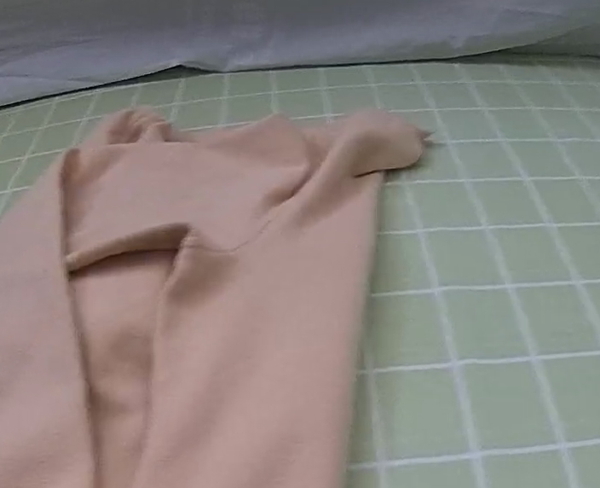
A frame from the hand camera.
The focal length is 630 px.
Question: What's the straight distance from the point at x=543, y=134 over to the point at x=339, y=76? Give it in millimetres.
Answer: I get 171 mm.

Question: Judging by depth only, is the point at x=148, y=120 nearer to the viewer than the point at x=449, y=479?
Answer: No.

Question: From the camera, how far is the point at x=543, y=134? Give it in millimetres.
Answer: Roughly 424 mm.

